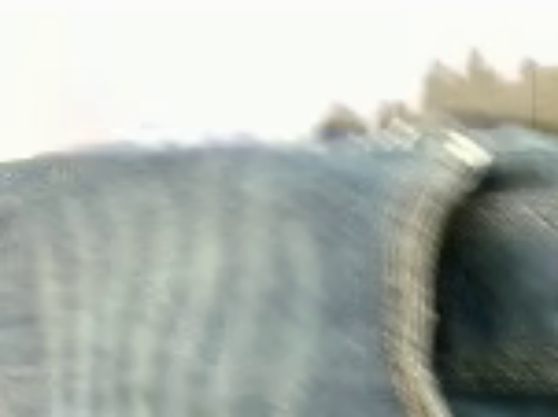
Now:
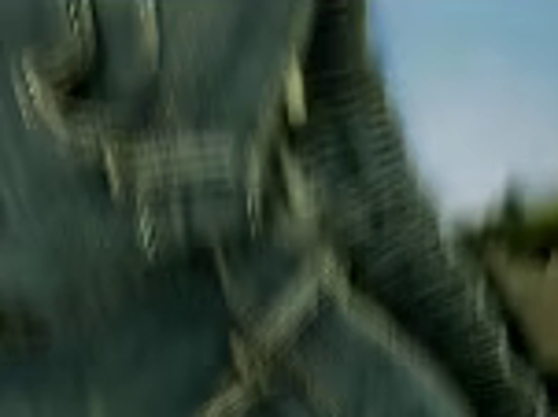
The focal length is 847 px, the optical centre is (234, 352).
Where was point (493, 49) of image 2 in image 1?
out of view
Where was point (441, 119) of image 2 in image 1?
out of view
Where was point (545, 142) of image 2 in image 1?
out of view
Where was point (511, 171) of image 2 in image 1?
out of view
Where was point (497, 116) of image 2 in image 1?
out of view
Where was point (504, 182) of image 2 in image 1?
out of view
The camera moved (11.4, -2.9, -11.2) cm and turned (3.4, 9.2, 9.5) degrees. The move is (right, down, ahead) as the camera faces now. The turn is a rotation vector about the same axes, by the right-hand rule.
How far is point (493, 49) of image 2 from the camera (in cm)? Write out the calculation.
Same point in image 1: out of view, so can't triangulate
Depth ≈ 27.1 cm
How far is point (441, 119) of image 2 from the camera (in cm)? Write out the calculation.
Same point in image 1: out of view, so can't triangulate
Depth ≈ 28.1 cm
